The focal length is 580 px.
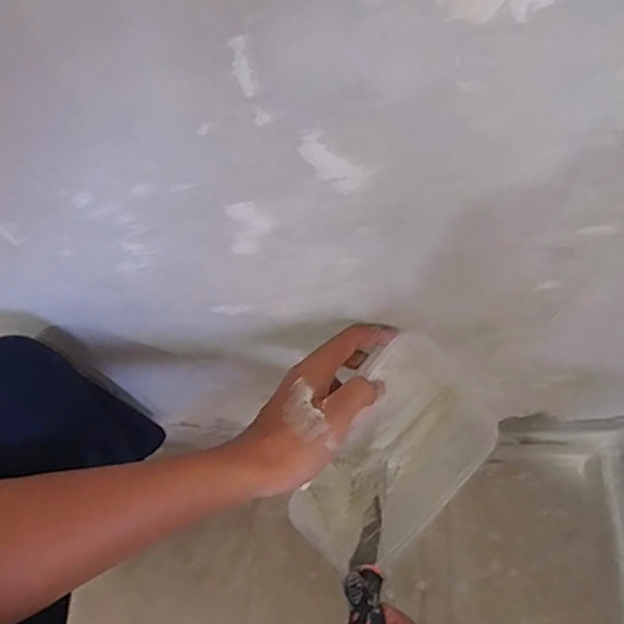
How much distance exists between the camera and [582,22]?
0.210 meters

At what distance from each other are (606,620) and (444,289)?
68.6 centimetres

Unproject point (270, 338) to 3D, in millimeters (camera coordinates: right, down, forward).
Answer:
(-36, 23, 503)

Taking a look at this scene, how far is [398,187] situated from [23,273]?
0.268 metres

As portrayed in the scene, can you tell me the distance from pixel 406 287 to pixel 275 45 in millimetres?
224

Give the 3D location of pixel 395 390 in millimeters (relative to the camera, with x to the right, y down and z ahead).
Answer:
(72, 67, 494)

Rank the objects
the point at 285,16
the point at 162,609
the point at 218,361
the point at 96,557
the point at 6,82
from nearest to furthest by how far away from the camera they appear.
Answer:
the point at 285,16
the point at 6,82
the point at 96,557
the point at 218,361
the point at 162,609

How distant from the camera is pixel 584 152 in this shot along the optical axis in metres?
0.275

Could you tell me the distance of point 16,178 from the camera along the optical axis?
30.4 cm

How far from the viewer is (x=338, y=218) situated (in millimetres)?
328

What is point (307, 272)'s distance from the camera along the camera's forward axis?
39.5 cm

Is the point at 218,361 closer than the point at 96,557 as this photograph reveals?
No

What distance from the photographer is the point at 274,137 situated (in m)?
0.271

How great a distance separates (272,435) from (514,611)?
62.5cm

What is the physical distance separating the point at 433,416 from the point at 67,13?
398 mm

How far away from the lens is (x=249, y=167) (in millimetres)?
289

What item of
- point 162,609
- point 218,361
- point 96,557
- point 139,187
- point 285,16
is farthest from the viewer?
point 162,609

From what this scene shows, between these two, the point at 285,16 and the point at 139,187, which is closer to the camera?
the point at 285,16

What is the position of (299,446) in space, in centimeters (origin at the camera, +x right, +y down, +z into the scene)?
(-0.8, 9.1, 38.9)

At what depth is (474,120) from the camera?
0.254 meters

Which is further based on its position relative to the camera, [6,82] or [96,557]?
[96,557]

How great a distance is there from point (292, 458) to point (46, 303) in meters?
0.226

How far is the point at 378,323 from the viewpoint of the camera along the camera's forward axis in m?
0.460
